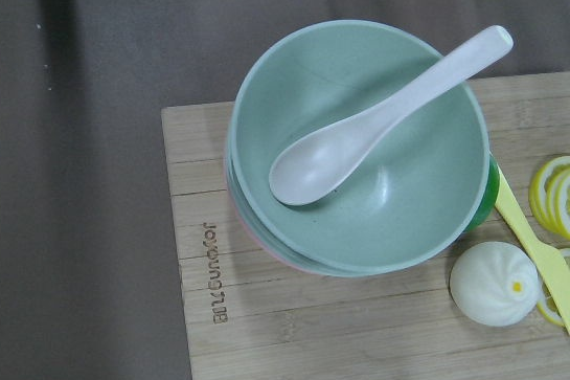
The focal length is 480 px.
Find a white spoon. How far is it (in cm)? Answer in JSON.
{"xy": [320, 160], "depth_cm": 28.3}
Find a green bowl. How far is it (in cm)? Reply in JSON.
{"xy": [413, 197], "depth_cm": 28.4}
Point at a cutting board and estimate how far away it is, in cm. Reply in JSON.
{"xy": [296, 352], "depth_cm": 34.2}
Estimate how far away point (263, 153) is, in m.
0.283
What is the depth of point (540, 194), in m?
0.364
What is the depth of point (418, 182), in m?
0.286
